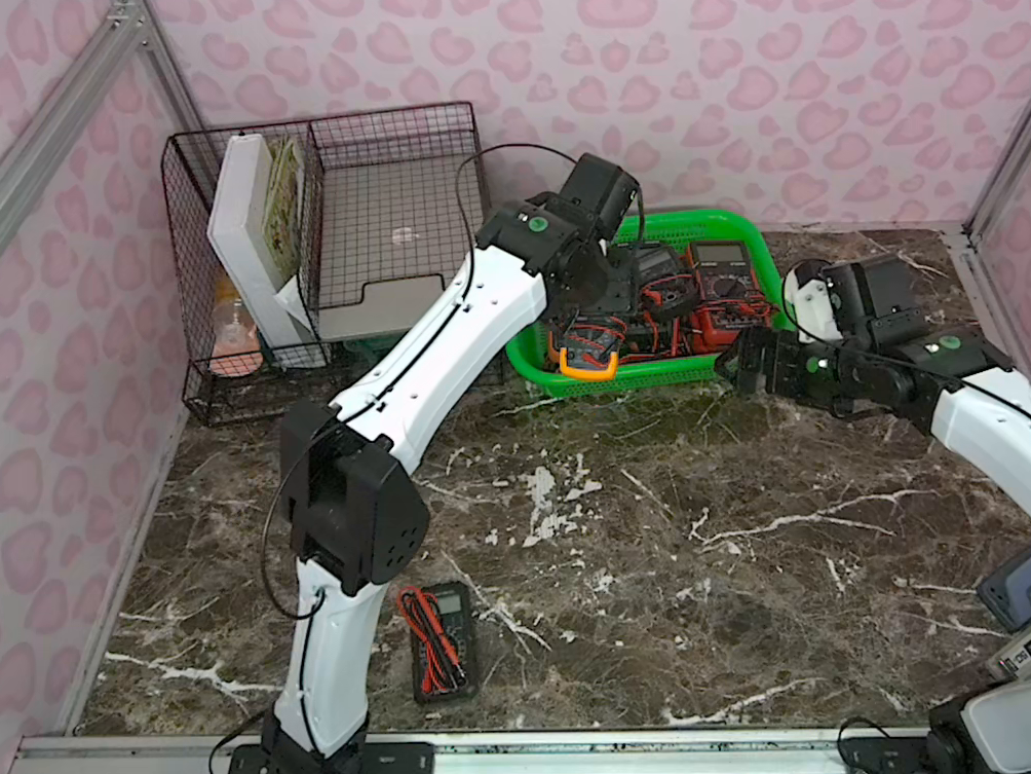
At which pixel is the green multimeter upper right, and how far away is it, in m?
(669, 289), 0.977 m
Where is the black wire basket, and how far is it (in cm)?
(283, 238), 97.6 cm
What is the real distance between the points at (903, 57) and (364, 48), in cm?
72.6
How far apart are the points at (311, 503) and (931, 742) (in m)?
0.574
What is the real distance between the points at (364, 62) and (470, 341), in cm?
63.0
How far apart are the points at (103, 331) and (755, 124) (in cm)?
90.7
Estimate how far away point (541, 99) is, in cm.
108.8
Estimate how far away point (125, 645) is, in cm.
84.3
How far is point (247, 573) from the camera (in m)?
0.894
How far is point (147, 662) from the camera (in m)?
0.830
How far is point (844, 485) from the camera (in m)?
0.951
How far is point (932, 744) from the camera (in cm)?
67.8
